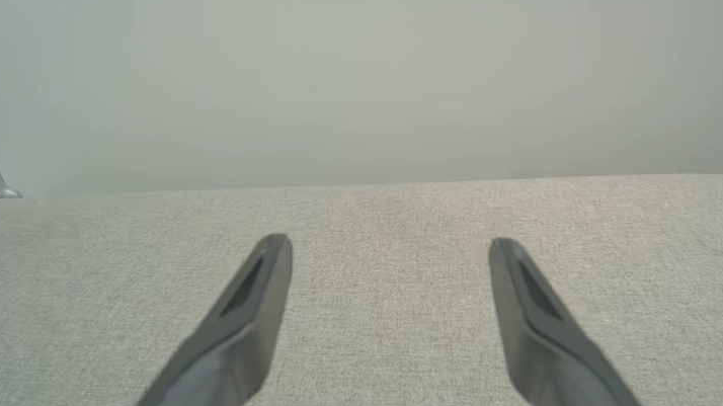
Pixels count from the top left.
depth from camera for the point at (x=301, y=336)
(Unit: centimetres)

roughly 29.0 centimeters

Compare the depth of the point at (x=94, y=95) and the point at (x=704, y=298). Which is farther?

the point at (x=94, y=95)

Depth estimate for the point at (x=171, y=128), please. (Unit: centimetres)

roughly 72.8 centimeters

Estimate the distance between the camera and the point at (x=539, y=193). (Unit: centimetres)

roughly 42.9 centimeters

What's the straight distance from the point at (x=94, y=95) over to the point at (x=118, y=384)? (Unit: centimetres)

roughly 58.3 centimeters

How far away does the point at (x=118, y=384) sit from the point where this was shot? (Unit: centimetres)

roughly 27.3 centimeters

